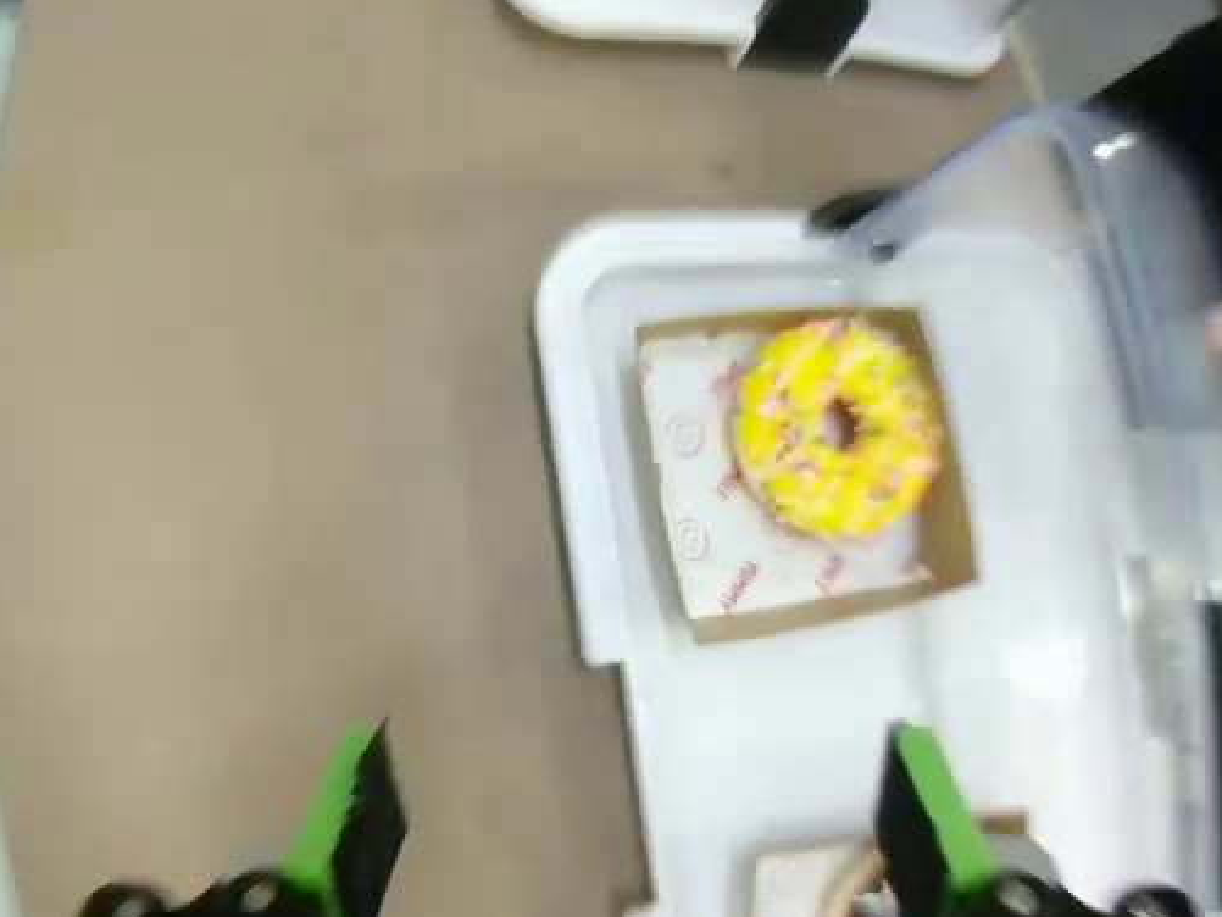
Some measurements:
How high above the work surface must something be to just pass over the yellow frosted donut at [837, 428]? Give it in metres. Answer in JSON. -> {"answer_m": 0.04}
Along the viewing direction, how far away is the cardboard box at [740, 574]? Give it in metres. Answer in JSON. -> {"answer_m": 0.37}
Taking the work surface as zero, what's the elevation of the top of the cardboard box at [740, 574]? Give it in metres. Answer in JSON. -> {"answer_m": 0.03}
